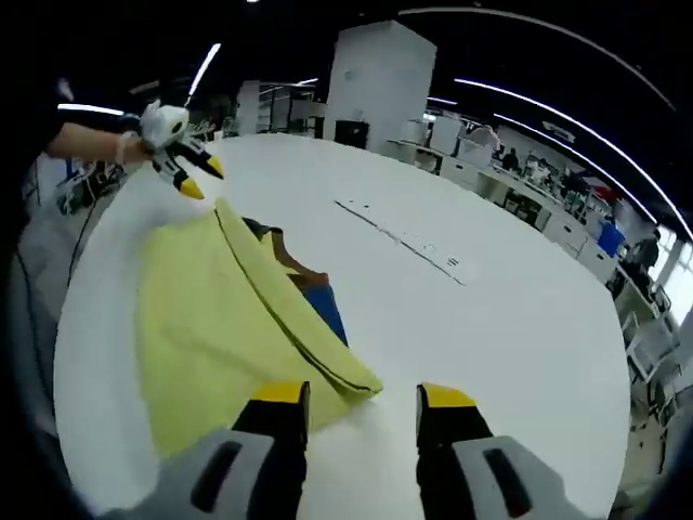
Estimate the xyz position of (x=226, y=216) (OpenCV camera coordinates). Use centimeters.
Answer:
(-21.0, -9.8, 31.0)

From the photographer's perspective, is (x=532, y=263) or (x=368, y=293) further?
(x=532, y=263)

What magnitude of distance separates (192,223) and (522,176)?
18.169ft

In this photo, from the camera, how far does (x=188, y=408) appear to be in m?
0.117

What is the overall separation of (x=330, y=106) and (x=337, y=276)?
322.8cm

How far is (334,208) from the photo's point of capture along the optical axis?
427 millimetres

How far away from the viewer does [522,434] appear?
137 millimetres

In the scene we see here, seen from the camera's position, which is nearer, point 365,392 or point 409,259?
point 365,392

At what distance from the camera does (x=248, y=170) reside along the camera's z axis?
58.9 centimetres

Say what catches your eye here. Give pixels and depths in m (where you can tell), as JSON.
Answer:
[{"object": "yellow garment", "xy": [217, 325], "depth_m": 0.181}, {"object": "white pillar", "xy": [379, 76]}]

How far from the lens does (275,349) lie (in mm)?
173

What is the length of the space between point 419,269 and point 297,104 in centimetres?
596.1

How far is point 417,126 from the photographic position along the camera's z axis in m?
2.003

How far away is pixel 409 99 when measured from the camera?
2.309 metres

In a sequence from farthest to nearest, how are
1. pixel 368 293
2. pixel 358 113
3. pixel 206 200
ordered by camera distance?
1. pixel 358 113
2. pixel 206 200
3. pixel 368 293

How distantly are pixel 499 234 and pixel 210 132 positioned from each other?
5501 mm

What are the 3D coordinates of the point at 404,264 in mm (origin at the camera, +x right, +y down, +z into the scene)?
(63, -18, 316)

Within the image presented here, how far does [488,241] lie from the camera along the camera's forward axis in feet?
1.466
